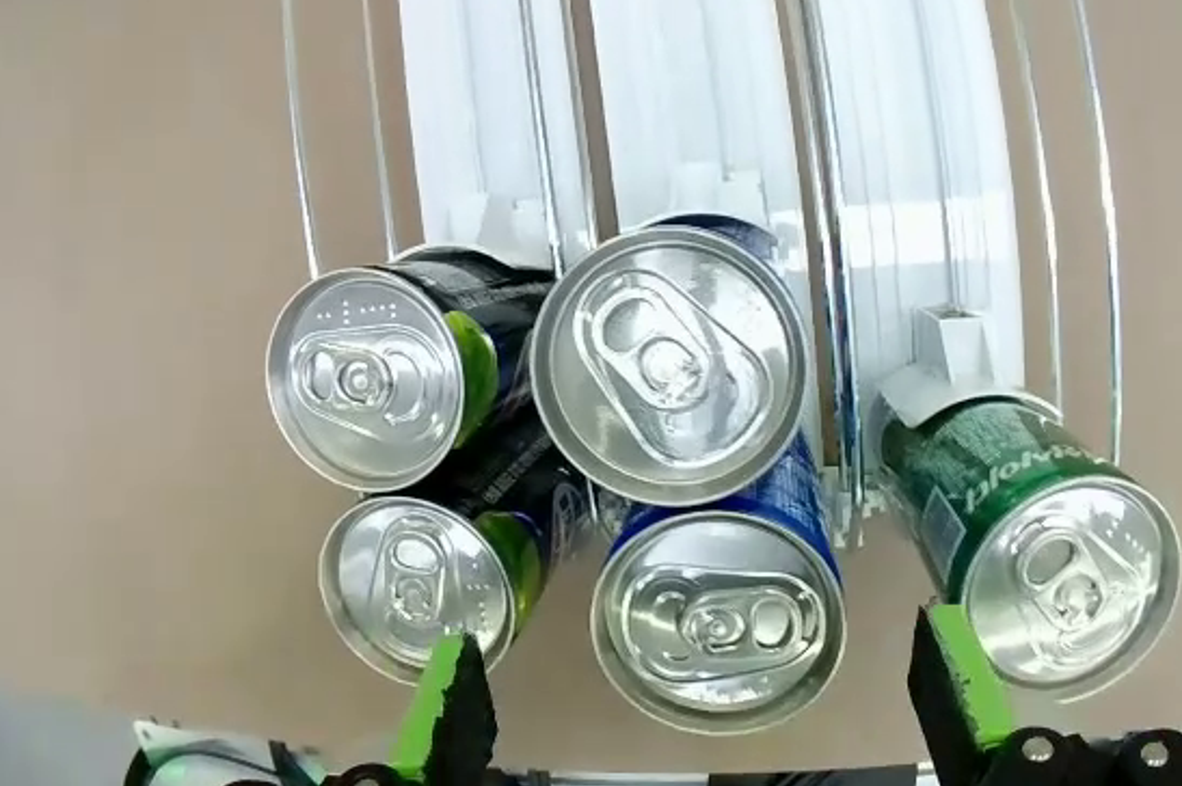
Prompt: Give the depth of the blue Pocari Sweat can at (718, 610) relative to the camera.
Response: ~15.2 cm

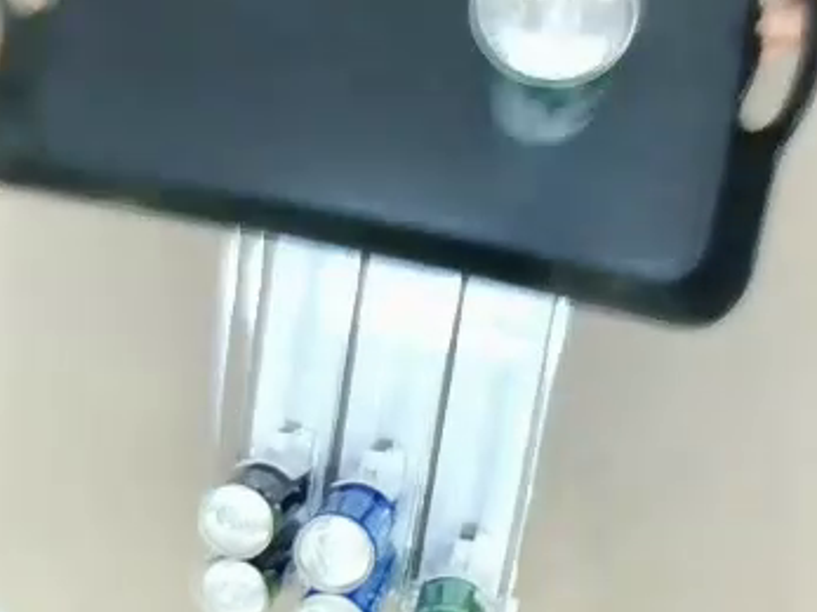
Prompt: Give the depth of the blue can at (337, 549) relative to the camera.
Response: ~52.9 cm

